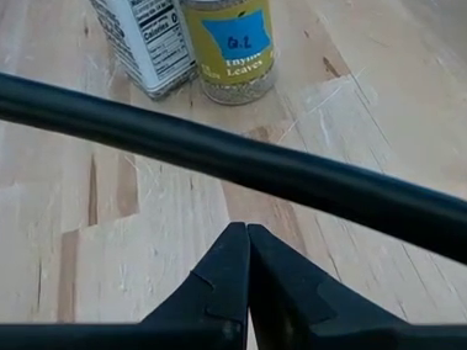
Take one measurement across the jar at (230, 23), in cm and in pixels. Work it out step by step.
True size ≈ 4.0 cm
Edge pixels: (188, 27), (270, 20)
Size in the image = √((270 - 188)² + (27 - 20)²) = 82 px
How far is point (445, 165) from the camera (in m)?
0.181
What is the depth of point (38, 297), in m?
0.185
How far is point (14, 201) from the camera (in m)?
0.221
